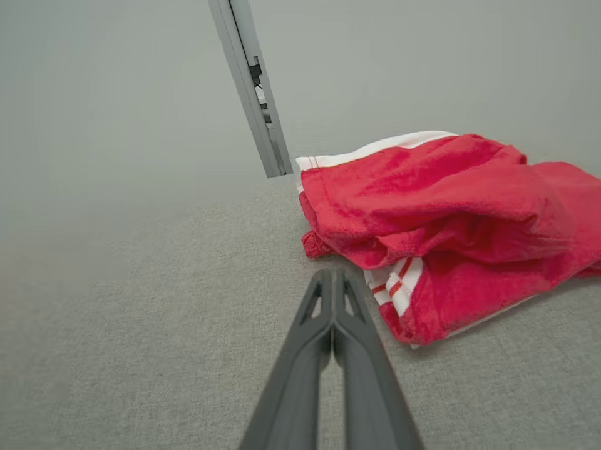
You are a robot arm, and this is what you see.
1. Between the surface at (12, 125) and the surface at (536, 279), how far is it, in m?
about 0.787 metres
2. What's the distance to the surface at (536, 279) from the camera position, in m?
about 0.175 metres
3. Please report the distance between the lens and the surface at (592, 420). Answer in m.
about 0.128 metres
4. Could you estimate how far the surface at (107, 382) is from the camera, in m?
about 0.206 metres
